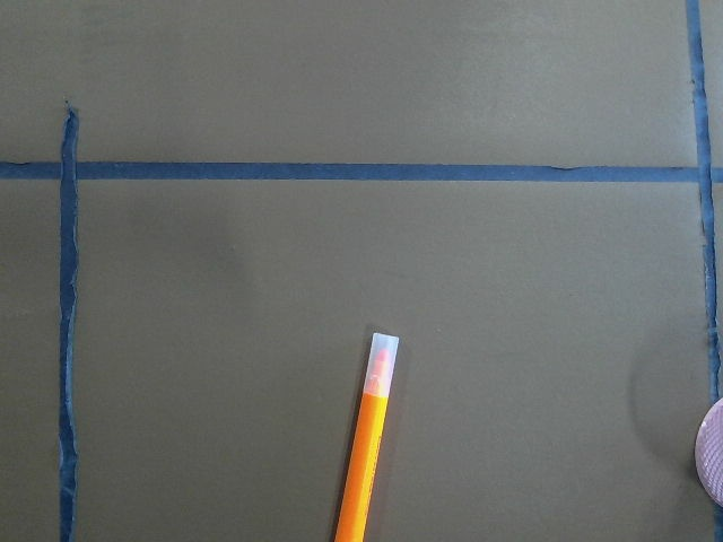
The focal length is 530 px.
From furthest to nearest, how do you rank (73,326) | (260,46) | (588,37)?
(588,37) → (260,46) → (73,326)

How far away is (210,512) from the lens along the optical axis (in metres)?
0.301

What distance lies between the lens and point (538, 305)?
33.1cm

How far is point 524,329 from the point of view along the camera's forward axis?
33.0 cm

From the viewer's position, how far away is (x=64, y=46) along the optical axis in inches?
11.99

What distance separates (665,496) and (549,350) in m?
0.122

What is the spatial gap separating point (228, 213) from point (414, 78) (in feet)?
0.468

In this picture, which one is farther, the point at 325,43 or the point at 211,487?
the point at 325,43

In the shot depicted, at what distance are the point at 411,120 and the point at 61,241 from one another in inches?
8.59

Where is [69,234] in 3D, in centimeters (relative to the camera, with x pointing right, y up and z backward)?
(-16.7, 2.3, -29.9)

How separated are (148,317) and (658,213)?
32.6 cm

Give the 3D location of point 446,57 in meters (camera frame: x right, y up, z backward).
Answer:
(0.054, 0.137, -0.332)

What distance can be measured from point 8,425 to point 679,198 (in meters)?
0.432

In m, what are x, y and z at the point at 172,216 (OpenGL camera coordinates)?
(-0.111, 0.034, -0.307)

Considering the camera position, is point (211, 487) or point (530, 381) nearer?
point (211, 487)

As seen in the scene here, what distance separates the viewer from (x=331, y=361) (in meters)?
0.314

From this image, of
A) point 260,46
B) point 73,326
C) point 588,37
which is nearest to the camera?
point 73,326

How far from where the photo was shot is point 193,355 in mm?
304

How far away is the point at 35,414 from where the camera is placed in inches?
11.51

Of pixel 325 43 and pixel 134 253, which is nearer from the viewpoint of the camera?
pixel 134 253

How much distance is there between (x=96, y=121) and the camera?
11.99 inches

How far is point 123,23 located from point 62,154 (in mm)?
86

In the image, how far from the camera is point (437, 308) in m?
0.324
